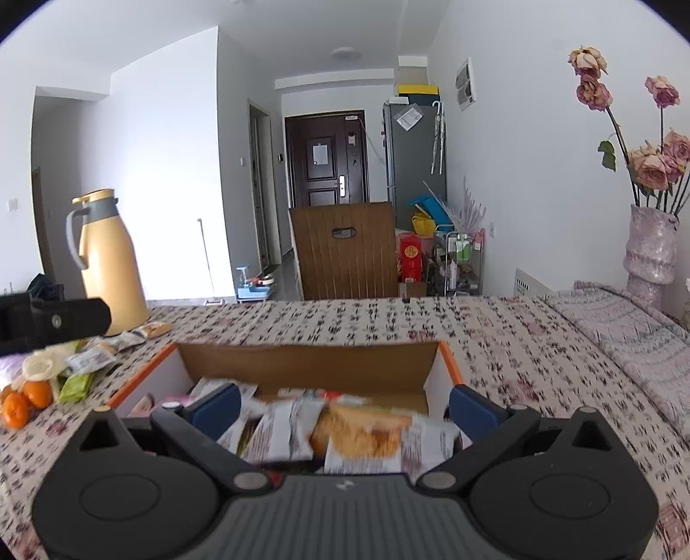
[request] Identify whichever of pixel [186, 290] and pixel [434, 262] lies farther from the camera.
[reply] pixel [186, 290]
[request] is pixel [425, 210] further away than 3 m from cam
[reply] no
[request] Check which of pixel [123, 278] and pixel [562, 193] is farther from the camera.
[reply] pixel [562, 193]
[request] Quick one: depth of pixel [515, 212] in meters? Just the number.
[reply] 1.40
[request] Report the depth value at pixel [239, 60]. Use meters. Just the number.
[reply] 2.44
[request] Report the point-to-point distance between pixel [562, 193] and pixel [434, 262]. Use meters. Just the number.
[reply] 1.33
